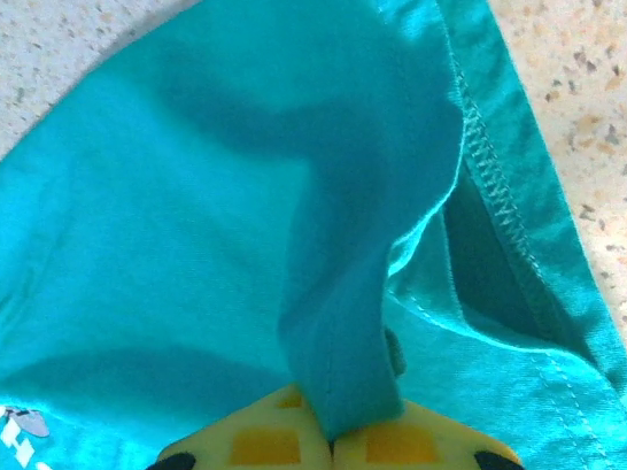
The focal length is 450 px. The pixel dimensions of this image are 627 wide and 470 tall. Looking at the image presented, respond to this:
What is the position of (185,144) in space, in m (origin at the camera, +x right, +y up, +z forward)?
(-0.043, 0.030, 0.152)

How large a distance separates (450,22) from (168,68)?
9.2 cm

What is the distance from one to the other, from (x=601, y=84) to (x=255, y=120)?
0.303ft

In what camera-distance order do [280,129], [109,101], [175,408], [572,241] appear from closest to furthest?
[572,241]
[280,129]
[109,101]
[175,408]

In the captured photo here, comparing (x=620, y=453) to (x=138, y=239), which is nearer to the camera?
(x=620, y=453)

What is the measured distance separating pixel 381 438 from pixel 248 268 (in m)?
0.096

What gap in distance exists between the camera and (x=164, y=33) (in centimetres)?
14.9

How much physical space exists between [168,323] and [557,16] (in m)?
0.168

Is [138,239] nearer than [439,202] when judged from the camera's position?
No

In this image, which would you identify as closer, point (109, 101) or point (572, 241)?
point (572, 241)

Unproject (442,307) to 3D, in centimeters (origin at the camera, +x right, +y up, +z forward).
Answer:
(3.4, -1.9, 11.9)

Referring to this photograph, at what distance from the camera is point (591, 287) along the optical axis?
0.106 m

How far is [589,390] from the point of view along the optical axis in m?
0.112

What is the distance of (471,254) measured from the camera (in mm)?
116

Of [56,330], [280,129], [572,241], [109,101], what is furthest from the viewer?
[56,330]

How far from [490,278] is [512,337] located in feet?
0.053

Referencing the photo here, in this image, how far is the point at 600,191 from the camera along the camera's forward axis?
102 millimetres

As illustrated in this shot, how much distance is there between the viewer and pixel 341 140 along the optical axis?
5.05 inches

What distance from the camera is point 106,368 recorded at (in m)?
0.214

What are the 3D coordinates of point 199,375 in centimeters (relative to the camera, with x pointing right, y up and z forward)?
(-4.7, -5.7, 18.5)

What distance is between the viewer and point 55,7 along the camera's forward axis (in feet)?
0.563

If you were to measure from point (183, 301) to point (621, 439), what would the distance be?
5.85 inches

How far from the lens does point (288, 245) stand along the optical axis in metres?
0.145
